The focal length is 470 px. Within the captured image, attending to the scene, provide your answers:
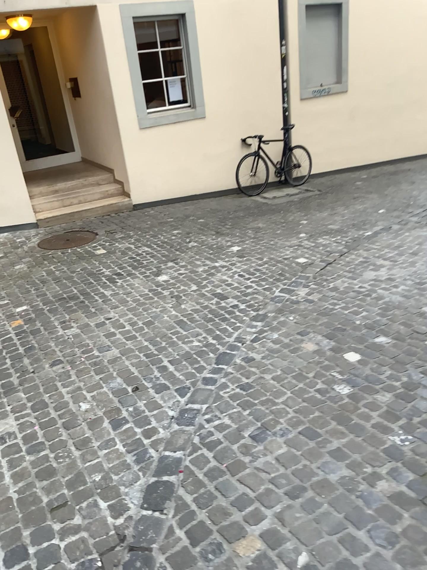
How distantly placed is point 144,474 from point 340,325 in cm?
182

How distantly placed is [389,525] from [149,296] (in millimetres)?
2712

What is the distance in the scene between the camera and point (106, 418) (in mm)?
2539

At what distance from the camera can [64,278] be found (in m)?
4.60

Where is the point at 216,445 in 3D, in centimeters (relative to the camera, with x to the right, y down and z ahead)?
(2, 80, 227)

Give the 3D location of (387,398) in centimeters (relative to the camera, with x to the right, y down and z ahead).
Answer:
(92, 63, 249)

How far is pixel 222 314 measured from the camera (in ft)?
12.0

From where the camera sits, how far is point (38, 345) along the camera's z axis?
3.38 metres

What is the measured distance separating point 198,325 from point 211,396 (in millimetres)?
911

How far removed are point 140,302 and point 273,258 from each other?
1.56 metres

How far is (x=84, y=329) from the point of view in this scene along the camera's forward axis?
11.6ft

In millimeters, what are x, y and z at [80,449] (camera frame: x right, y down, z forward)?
(-648, 836, 2318)

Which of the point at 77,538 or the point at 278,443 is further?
the point at 278,443

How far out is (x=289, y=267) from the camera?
14.9ft

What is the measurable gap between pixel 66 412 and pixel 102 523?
840mm

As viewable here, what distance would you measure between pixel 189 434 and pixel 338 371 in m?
0.98

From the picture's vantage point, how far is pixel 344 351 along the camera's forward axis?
301 centimetres

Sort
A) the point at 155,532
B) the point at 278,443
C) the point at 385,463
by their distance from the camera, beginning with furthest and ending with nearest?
the point at 278,443 > the point at 385,463 > the point at 155,532

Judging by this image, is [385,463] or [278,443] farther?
[278,443]

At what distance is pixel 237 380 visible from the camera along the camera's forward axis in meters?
2.80

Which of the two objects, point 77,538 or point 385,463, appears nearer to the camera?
point 77,538

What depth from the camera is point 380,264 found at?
446cm

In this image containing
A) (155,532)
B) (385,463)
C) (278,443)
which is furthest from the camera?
(278,443)
